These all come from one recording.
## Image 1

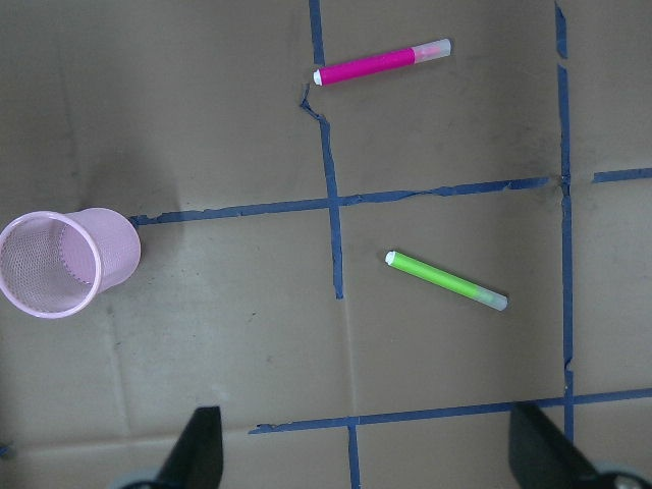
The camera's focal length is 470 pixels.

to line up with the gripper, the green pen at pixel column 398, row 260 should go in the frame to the left.
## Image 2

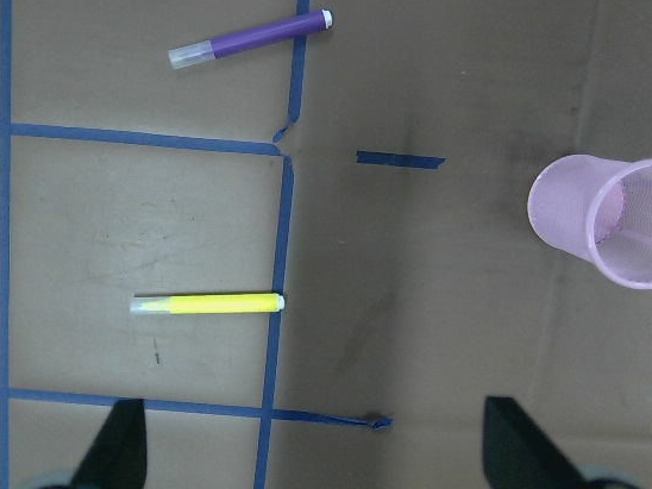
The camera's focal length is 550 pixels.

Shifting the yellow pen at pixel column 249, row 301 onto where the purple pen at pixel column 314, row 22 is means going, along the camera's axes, 5 centimeters to the right, 23 centimeters up and 4 centimeters back.
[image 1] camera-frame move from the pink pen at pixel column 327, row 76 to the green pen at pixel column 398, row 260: 7 centimeters to the right, 18 centimeters down and 2 centimeters forward
